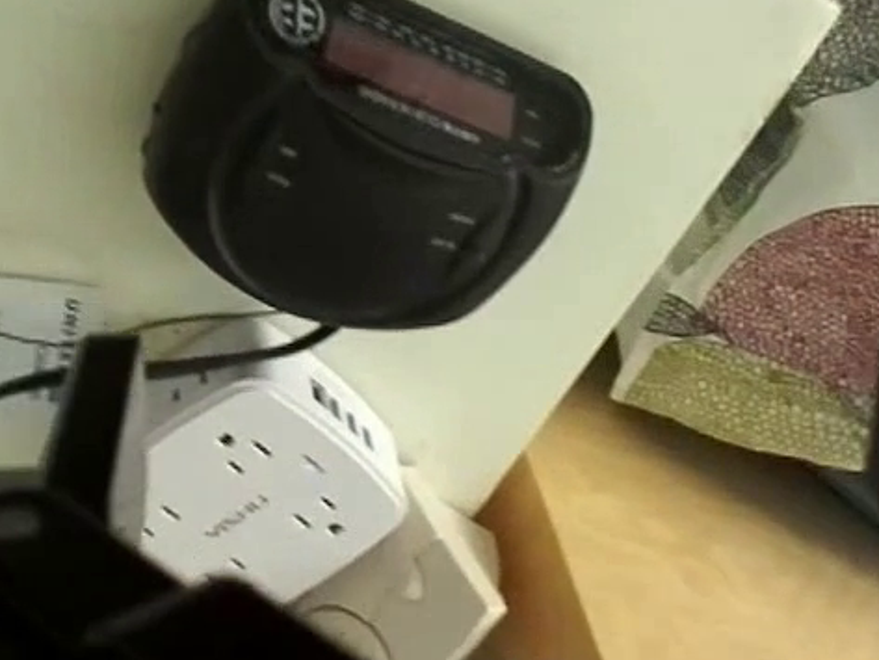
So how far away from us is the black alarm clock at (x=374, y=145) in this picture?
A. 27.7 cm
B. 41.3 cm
B. 41.3 cm
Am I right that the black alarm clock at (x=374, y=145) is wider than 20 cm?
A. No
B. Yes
A. No
